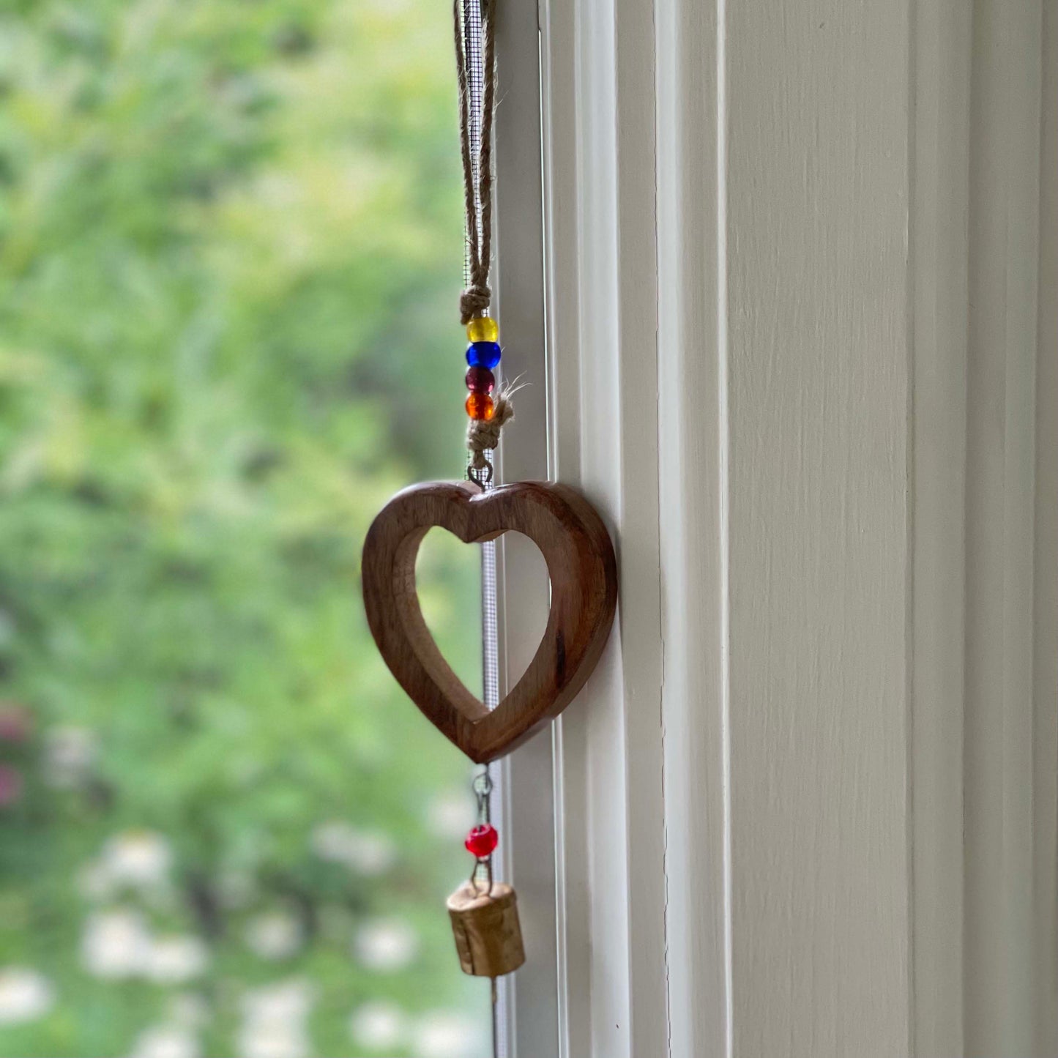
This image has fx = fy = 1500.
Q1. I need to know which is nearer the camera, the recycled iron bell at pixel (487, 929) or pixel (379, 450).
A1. The recycled iron bell at pixel (487, 929)

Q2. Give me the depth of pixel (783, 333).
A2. 39.7 cm

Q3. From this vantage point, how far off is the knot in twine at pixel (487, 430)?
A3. 45.0 cm

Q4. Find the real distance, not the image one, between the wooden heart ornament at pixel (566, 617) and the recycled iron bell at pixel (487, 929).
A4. 10.5 cm

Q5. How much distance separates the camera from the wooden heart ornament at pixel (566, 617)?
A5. 42.5 cm

